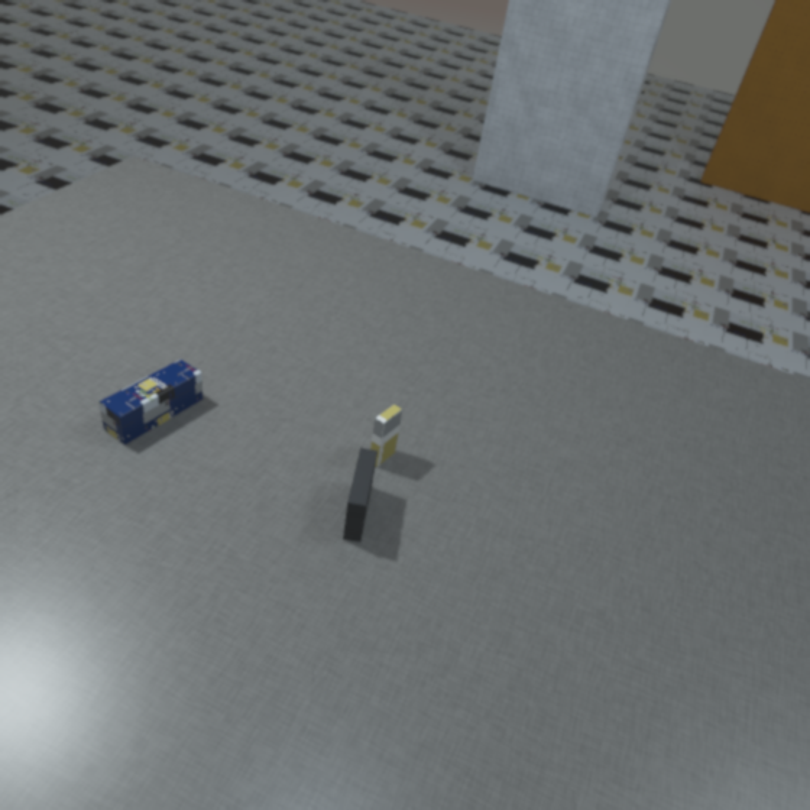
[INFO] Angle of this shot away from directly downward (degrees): 50 deg
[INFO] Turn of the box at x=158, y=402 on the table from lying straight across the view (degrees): 54 deg
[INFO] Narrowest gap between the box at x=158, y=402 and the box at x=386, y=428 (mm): 168 millimetres
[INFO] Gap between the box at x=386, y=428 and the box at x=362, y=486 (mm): 24 millimetres
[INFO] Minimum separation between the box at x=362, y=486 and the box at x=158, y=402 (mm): 171 millimetres
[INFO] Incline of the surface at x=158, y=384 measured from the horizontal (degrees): 1 deg
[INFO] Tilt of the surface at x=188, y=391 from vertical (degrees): 0 deg
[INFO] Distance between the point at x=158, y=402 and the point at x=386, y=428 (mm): 199 millimetres
